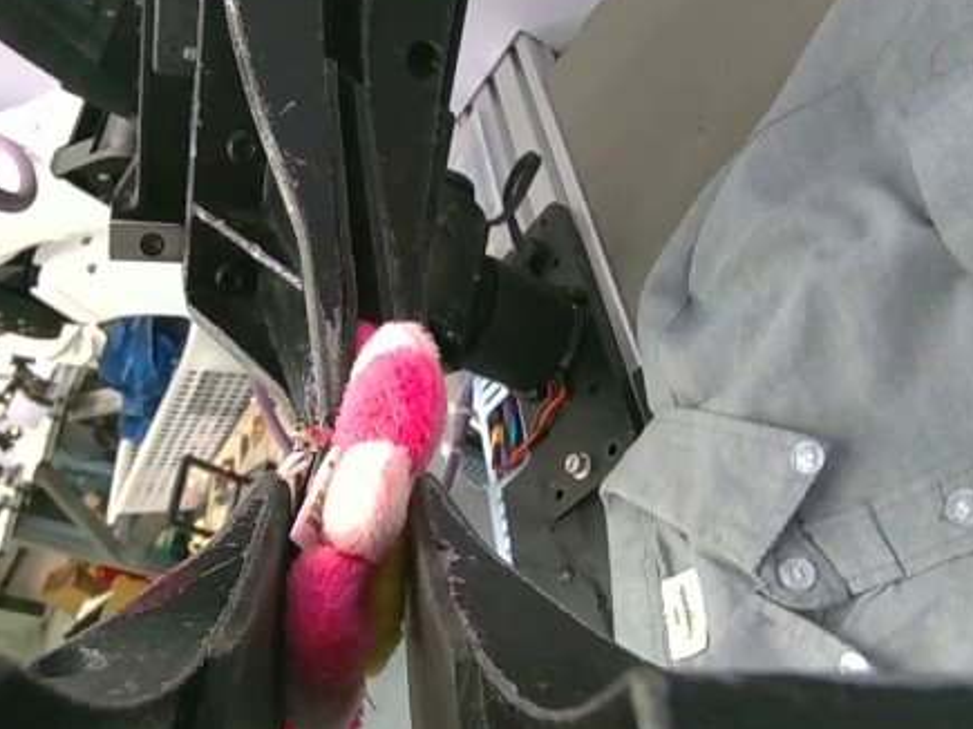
1. If I slice the image with a vertical cut through the gripper, which piece, right or left, would contain the pale button located at (965,506)? Format: JSON
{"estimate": "right"}
2. To centre the garment located at (851,490), which direction would be productive to pan, right or left? Format: JSON
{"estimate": "right"}
